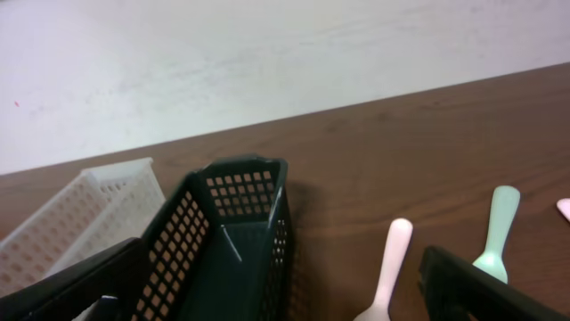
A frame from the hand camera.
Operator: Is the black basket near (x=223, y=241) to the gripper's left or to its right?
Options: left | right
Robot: left
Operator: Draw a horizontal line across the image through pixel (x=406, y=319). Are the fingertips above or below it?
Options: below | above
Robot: above
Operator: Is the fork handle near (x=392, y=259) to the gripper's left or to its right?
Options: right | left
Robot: right
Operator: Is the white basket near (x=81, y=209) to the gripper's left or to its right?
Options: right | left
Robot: left
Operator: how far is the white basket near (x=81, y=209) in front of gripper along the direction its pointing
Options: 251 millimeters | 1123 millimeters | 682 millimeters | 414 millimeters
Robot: 251 millimeters
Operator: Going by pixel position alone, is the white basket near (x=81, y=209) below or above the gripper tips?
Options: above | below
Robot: above
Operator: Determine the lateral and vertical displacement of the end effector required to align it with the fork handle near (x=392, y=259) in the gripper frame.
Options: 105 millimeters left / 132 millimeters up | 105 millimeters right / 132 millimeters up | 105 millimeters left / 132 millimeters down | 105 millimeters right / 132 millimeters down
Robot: 105 millimeters right / 132 millimeters down
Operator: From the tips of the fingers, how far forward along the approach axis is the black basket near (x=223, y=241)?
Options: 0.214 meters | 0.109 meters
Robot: 0.214 meters
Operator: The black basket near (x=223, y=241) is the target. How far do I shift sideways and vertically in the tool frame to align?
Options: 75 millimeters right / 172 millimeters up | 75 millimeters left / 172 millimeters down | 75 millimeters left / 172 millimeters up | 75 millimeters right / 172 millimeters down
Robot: 75 millimeters left / 172 millimeters down
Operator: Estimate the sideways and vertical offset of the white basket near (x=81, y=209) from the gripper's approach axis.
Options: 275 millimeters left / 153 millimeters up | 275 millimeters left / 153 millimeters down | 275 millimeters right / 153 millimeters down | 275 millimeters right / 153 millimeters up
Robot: 275 millimeters left / 153 millimeters down
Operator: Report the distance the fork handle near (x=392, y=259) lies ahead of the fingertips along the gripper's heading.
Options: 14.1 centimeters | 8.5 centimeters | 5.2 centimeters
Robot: 14.1 centimeters
